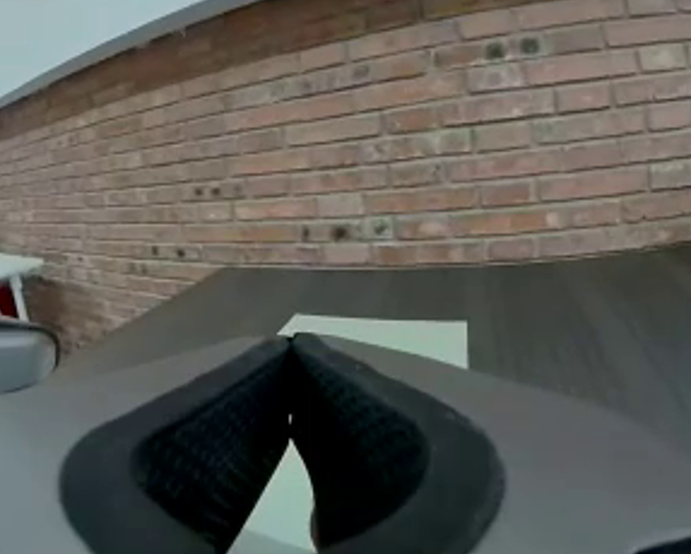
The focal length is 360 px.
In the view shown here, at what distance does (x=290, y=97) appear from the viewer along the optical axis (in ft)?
2.525

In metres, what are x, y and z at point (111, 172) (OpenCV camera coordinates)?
(-0.776, -0.306, 1.023)

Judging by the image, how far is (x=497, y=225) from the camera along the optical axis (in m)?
0.754

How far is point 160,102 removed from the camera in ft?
2.869

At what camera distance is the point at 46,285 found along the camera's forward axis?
1379mm

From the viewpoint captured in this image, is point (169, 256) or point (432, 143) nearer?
point (432, 143)

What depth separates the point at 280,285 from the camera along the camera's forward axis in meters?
0.833

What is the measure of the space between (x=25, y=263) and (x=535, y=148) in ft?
5.601

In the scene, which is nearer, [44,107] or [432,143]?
[432,143]

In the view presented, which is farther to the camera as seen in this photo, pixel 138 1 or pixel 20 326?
pixel 138 1

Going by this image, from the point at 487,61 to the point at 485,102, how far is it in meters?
0.085

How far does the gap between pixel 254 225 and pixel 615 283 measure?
0.798 metres

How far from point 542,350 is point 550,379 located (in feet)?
0.203

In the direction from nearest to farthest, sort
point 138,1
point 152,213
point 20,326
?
point 20,326 < point 138,1 < point 152,213

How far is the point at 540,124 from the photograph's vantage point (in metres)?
0.653

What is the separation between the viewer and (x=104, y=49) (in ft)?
2.483

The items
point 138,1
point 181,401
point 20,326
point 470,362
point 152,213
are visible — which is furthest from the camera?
point 152,213

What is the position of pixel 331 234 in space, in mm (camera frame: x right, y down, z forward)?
(-34, -98, 869)

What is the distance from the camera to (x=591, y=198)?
681 millimetres

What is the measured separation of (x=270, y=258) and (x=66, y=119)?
0.977m

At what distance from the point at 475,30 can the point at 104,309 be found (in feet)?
4.940

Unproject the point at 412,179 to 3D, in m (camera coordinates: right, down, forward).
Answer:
(0.149, -0.204, 0.767)

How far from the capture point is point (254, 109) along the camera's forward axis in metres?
0.805
